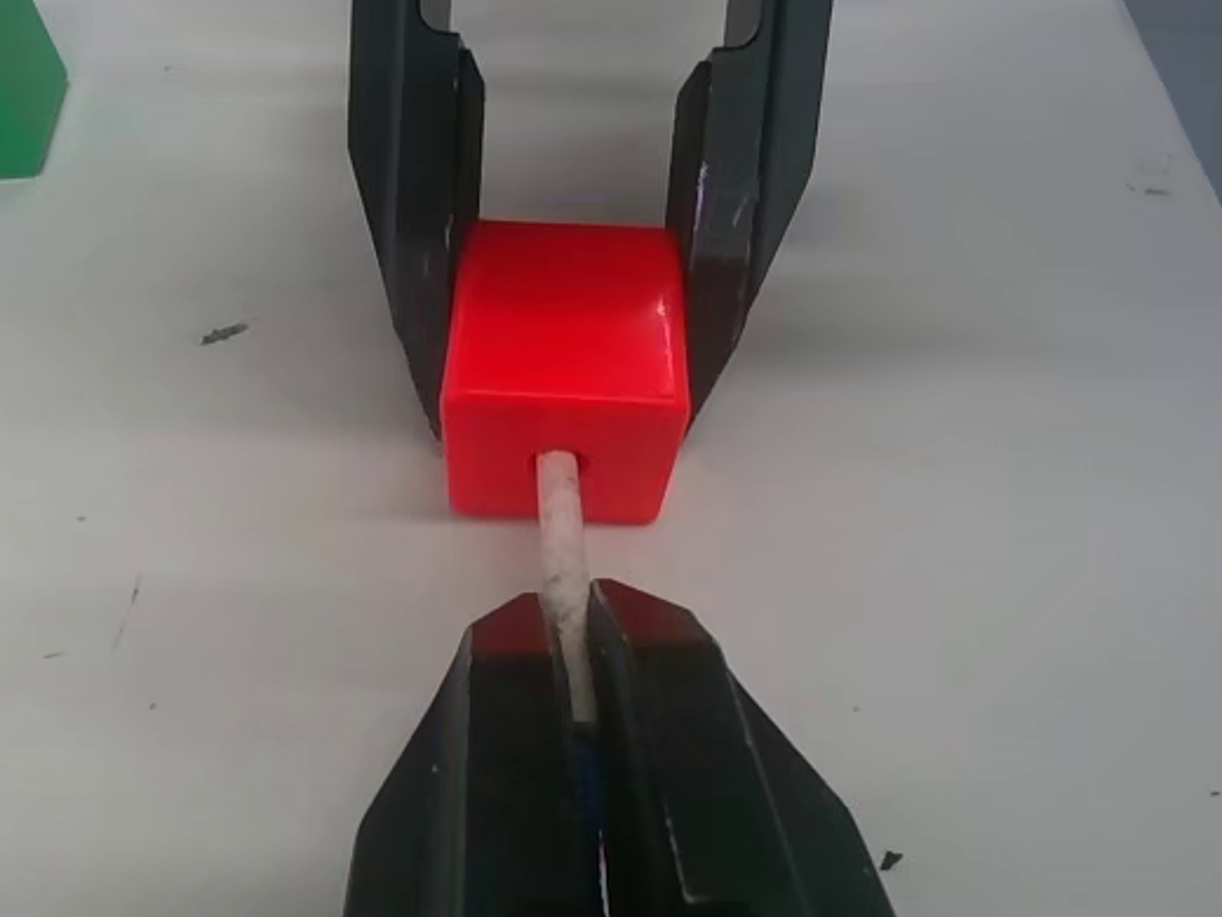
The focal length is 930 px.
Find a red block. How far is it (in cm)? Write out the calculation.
Pixel: (567, 323)
Edges: (448, 367), (688, 377)
Size in pixels = √((688 − 448)² + (377 − 367)²) = 240 px
Physical size ≈ 2.8 cm
Distance = focal length × physical size ÷ size in pixels = 930 × 2.8 ÷ 240 = 10.8 cm
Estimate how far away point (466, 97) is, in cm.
11.2
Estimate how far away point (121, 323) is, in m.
0.150
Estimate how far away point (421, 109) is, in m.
0.109
